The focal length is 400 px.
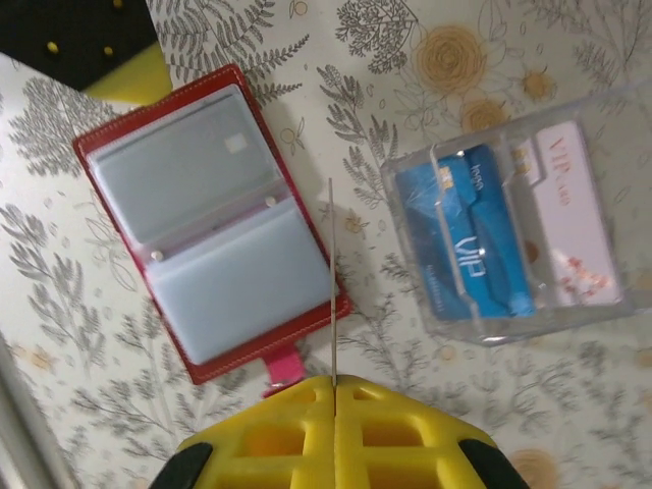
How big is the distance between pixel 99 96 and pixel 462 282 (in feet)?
0.621

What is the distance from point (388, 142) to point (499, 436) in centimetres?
19.3

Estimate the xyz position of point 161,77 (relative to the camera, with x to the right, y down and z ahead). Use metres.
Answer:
(-0.071, -0.070, 0.167)

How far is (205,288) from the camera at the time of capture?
225 mm

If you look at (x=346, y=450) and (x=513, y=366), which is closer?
(x=346, y=450)

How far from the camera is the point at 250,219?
0.737 feet

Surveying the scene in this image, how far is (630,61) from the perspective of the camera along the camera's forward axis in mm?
234

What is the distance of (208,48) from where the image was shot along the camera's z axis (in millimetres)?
228

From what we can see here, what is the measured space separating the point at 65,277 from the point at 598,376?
1.080 ft

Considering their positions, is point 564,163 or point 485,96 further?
point 485,96

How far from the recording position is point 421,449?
60mm

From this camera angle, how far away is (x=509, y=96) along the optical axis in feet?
0.765

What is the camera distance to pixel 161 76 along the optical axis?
0.547ft

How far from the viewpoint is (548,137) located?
185 millimetres

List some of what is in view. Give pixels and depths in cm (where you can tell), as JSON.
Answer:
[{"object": "clear tray", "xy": [531, 321]}, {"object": "desk", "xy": [458, 60], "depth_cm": 23.1}]

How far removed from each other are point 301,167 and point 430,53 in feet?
0.331

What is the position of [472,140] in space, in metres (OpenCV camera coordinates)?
(0.070, -0.051, 0.194)

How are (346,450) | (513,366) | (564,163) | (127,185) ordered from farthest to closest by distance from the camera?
(513,366) → (127,185) → (564,163) → (346,450)
